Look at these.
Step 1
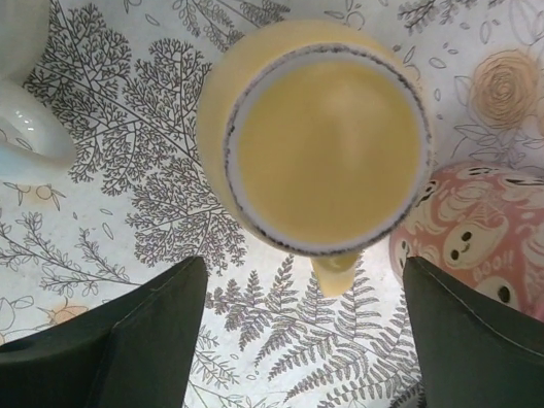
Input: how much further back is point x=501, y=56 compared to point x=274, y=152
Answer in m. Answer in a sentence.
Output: It's 0.097 m farther away.
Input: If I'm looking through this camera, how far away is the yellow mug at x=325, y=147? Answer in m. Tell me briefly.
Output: Close to 0.112 m.
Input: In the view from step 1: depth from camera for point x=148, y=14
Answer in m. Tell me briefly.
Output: Depth: 0.196 m.
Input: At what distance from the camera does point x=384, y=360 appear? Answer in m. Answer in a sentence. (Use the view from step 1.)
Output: That's 0.254 m.
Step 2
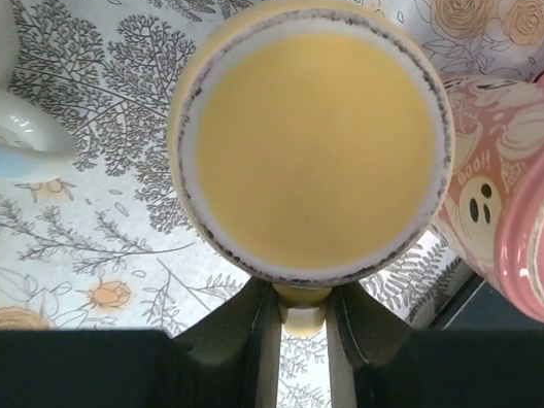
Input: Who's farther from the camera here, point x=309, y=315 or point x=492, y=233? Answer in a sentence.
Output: Point x=492, y=233 sits farther back.
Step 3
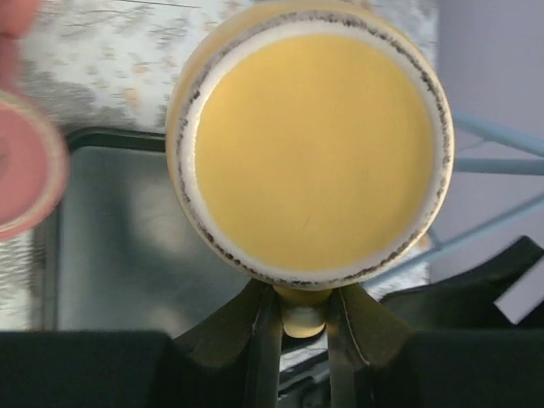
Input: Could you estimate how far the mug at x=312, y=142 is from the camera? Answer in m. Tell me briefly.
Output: 0.089 m or so.
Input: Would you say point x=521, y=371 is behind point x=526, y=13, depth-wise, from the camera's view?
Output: no
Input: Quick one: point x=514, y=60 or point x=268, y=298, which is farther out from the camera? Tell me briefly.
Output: point x=514, y=60
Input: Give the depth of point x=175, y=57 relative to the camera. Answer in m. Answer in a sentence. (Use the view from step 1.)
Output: I'd say 0.202 m.
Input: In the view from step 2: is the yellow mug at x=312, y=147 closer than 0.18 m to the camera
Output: yes
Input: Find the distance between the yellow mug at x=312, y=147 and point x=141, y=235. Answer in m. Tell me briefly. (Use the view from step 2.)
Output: Roughly 0.177 m in a straight line.
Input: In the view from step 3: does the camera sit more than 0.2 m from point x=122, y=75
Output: yes
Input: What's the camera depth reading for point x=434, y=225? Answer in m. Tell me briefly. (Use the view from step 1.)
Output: Around 0.189 m.
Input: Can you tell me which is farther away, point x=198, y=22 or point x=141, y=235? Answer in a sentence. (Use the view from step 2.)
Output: Point x=141, y=235 is further away.
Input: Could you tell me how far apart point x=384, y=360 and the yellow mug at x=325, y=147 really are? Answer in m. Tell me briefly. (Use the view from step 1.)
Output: Close to 0.184 m.
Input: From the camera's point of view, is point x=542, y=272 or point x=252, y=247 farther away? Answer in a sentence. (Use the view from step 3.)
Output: The more distant is point x=542, y=272.
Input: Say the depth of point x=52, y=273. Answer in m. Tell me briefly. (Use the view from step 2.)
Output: Roughly 0.246 m.
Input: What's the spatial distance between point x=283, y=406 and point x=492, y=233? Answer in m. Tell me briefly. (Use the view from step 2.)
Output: 0.213 m
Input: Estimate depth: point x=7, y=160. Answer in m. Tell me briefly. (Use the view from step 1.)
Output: 0.156 m.
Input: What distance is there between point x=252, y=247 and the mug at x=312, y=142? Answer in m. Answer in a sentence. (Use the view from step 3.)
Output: They're about 0.025 m apart.
